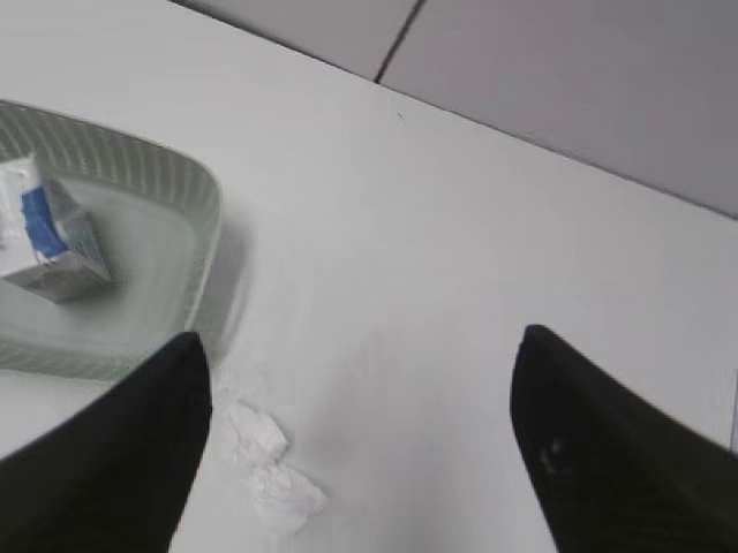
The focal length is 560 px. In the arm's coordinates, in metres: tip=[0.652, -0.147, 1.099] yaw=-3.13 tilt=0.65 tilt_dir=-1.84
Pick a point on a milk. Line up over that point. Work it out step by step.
Milk: pixel (46, 236)
Going straight down, the gripper lands at: (271, 369)
Offset right in the image ≈ -0.130 m
Offset up in the image ≈ 0.074 m
Image right, in the arm's axes = (cos(yaw), sin(yaw)) = (cos(-3.13), sin(-3.13)) = (-1.000, -0.012)
Image up, in the arm's axes = (-sin(yaw), cos(yaw)) = (0.012, -1.000)
Move = offset right × image right + offset up × image up = -0.130 × (-1.000, -0.012) + 0.074 × (0.012, -1.000) = (0.131, -0.072) m
Target = tip + move = (0.652, -0.147) + (0.131, -0.072) = (0.783, -0.219) m
Distance to move = √(0.131² + (-0.072)²) = 0.149 m
Lined up before moving (within 0.02 m)? 0.149 ≥ 0.02, so no
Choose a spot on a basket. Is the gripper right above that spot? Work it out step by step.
Basket: pixel (197, 202)
Going straight down, the gripper lands at: (271, 369)
Offset right in the image ≈ -0.057 m
Offset up in the image ≈ 0.116 m
Image right, in the arm's axes = (cos(yaw), sin(yaw)) = (cos(-3.13), sin(-3.13)) = (-1.000, -0.012)
Image up, in the arm's axes = (-sin(yaw), cos(yaw)) = (0.012, -1.000)
Move = offset right × image right + offset up × image up = -0.057 × (-1.000, -0.012) + 0.116 × (0.012, -1.000) = (0.058, -0.115) m
Target = tip + move = (0.652, -0.147) + (0.058, -0.115) = (0.710, -0.262) m
Distance to move = √(0.058² + (-0.115)²) = 0.129 m
Lined up (within 0.02 m)? 0.129 ≥ 0.02, so no
